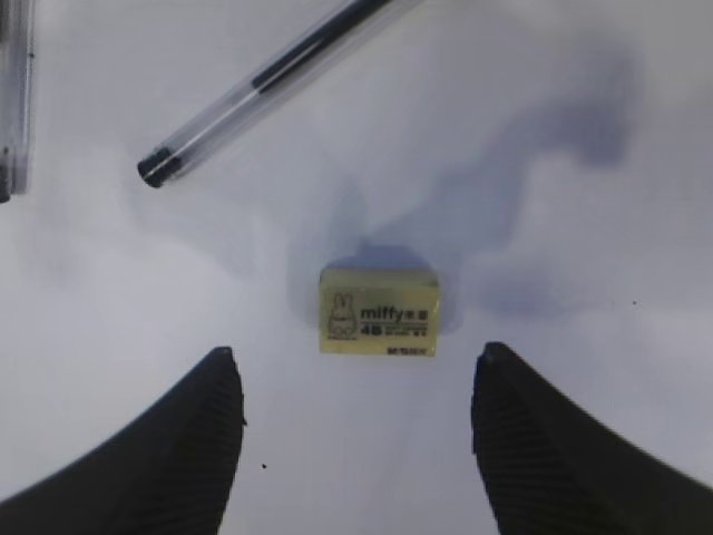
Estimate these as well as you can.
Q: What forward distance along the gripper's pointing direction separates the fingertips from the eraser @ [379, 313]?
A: 24mm
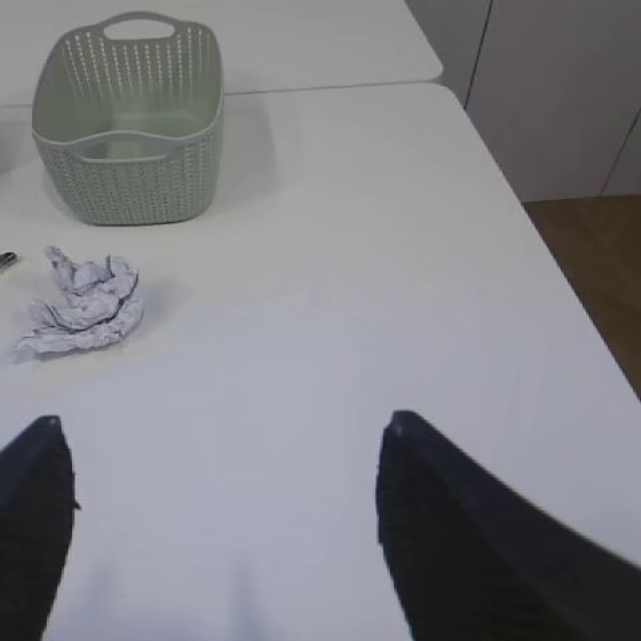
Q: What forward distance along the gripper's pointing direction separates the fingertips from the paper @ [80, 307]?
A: 327mm
